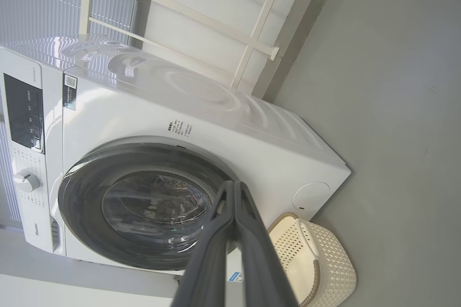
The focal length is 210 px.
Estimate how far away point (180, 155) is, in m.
0.410
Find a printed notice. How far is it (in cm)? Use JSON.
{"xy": [181, 128], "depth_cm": 42.7}
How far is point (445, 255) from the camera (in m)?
0.323
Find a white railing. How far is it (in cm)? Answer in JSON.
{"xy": [249, 39], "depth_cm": 111.3}
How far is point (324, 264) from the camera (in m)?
0.399
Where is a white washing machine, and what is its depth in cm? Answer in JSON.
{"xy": [132, 133], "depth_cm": 41.9}
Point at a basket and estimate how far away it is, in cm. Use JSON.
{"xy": [331, 280], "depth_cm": 39.8}
